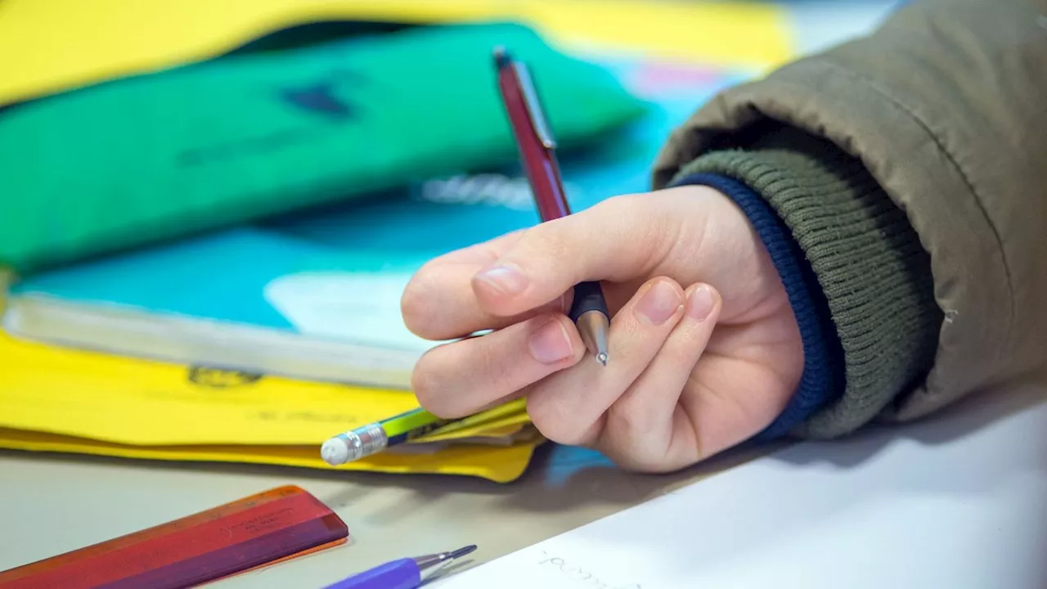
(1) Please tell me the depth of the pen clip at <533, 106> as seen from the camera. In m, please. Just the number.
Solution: 0.537
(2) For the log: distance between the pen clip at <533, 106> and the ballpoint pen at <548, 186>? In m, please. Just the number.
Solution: 0.049
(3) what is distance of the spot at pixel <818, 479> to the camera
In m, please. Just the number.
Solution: 0.468
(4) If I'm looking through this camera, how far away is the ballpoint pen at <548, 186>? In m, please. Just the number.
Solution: 0.500
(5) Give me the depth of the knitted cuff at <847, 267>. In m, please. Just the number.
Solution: 0.468
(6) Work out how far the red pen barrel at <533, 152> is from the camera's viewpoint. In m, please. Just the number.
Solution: 0.515
